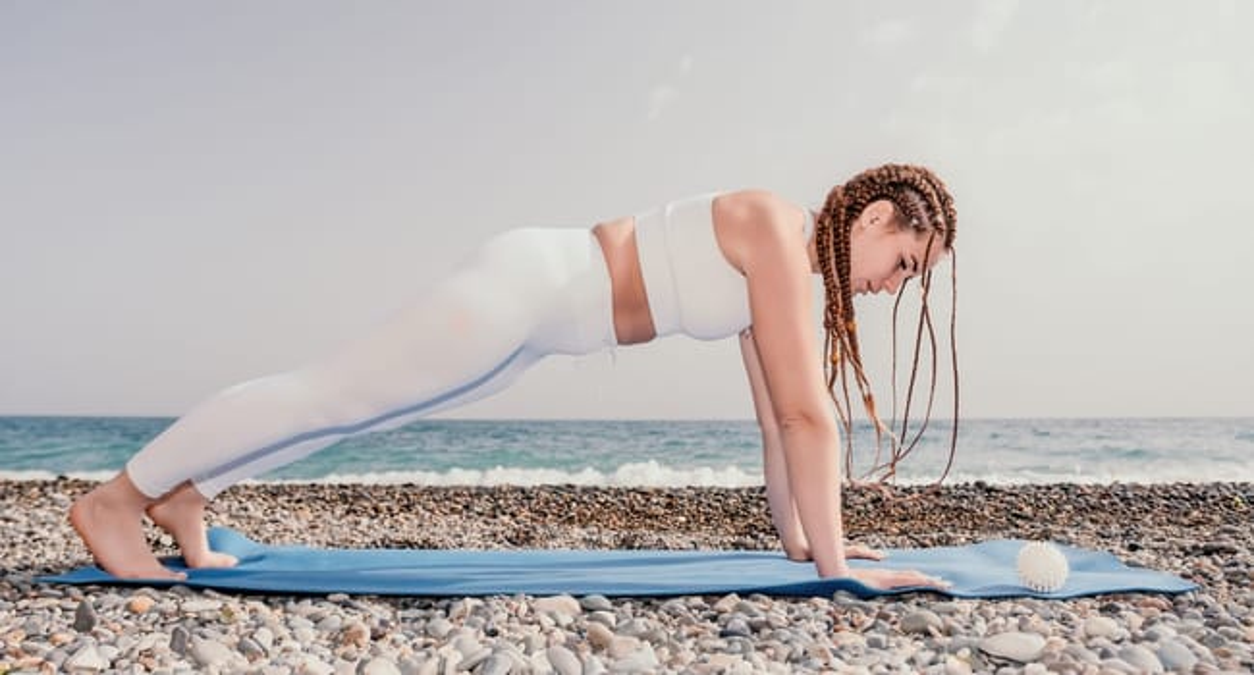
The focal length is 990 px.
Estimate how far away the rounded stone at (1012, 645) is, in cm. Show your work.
Edges: (979, 643), (1043, 650)
True size ≈ 15.0 cm
Size in pixels = √((1043 - 979)² + (650 - 643)²) = 64 px
Depth = focal length × true size / size in pixels = 990 × 15.0 / 64 = 232.0 cm
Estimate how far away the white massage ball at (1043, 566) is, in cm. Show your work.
Edges: (1015, 566), (1069, 566)
True size ≈ 16.3 cm
Size in pixels = 1069 - 1015 = 54 px
Depth = focal length × true size / size in pixels = 990 × 16.3 / 54 = 298.8 cm
